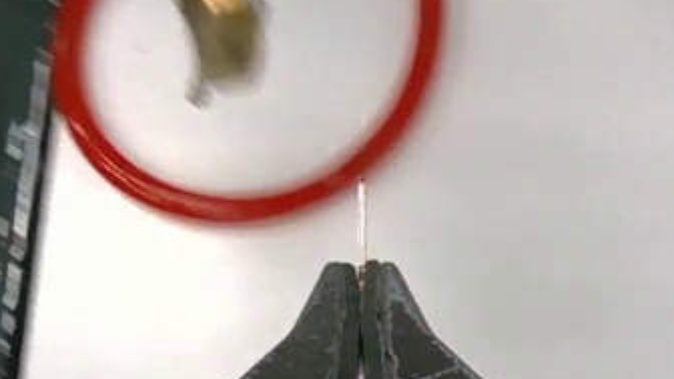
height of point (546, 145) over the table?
0.0 cm
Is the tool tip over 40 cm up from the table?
no
